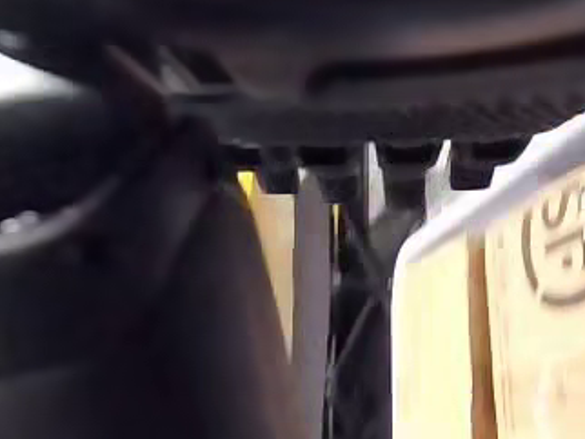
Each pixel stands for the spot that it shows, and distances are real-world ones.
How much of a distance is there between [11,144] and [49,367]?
2.3 cm

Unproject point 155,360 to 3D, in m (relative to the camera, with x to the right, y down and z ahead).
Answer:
(-0.014, 0.015, 0.057)

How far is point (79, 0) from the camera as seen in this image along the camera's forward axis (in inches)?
2.12

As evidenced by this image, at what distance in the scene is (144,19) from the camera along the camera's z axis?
54mm

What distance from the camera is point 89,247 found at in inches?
2.04

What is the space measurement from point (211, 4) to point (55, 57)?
0.057 feet

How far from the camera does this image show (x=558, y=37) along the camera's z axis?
5.3 centimetres

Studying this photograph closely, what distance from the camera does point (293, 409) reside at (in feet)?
0.27

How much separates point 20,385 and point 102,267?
0.044 ft

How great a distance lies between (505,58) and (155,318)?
0.146 feet

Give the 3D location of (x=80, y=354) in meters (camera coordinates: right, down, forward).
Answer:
(-0.020, 0.013, 0.053)

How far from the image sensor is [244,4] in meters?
0.05

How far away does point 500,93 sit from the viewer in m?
0.06

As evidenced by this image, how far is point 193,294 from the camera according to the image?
6.1 cm

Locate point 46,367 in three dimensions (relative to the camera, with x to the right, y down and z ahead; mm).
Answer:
(-23, 14, 52)

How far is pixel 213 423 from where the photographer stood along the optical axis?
0.06m
